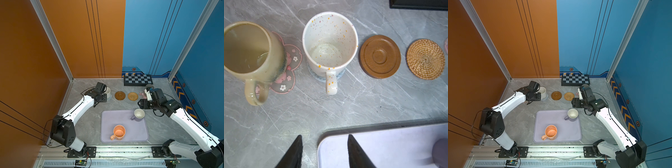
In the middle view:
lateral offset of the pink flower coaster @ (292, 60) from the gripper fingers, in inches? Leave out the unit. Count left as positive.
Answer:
3.2
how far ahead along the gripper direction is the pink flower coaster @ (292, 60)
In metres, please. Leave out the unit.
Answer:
0.189
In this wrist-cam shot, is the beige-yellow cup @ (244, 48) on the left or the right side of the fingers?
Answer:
left
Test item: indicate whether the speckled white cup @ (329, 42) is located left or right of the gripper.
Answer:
right
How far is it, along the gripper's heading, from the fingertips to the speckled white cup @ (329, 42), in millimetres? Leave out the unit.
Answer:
193
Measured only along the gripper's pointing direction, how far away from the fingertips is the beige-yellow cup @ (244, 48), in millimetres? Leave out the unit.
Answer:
142
